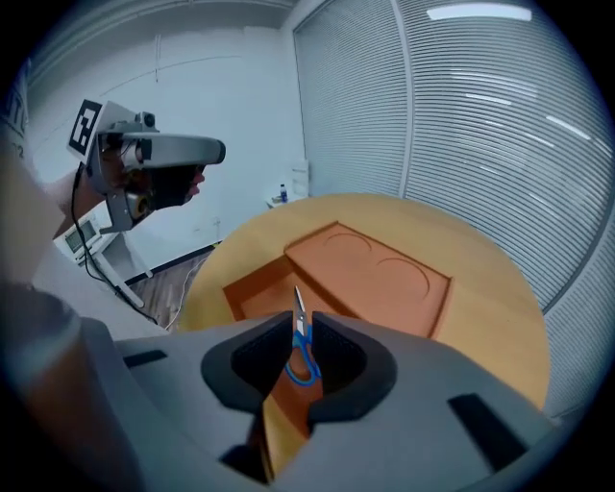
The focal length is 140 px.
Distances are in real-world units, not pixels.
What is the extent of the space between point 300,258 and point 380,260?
132 millimetres

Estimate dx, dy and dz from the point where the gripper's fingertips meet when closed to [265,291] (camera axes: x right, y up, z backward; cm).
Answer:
(-7.3, -4.1, -16.0)

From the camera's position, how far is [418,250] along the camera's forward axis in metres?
0.345

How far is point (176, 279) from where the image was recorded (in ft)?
4.416

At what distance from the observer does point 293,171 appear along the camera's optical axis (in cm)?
175.1

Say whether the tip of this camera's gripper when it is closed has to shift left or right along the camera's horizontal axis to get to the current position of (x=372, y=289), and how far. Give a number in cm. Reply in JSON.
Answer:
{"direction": "right", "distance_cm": 9.5}

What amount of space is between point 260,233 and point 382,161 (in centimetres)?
90.3

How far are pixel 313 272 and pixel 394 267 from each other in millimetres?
127

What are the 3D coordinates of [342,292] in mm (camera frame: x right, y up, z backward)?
(47, -66, -183)

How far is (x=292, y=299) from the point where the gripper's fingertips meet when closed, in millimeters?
152

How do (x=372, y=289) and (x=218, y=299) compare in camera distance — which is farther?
(x=218, y=299)

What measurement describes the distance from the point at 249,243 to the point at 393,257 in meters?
0.377

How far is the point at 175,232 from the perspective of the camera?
1.382m

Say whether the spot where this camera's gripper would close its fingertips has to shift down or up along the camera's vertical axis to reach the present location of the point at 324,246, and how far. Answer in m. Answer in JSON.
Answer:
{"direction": "up", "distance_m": 0.046}

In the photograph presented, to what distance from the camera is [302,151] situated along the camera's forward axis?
59.16 inches

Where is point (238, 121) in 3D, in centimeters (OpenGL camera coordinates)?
(-73.0, 129.5, -119.9)

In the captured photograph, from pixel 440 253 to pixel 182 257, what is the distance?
2357 mm

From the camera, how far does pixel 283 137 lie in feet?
4.977

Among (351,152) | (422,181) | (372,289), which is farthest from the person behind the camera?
(351,152)

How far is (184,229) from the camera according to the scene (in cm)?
143.5

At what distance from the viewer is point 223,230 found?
1.712 metres

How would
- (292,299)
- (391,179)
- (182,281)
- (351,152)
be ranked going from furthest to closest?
1. (182,281)
2. (351,152)
3. (391,179)
4. (292,299)

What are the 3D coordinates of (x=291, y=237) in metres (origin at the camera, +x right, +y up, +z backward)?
(-0.046, 0.014, -0.430)

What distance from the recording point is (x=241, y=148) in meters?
1.367

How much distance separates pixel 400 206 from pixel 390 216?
0.504 ft

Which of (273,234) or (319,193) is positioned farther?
(319,193)
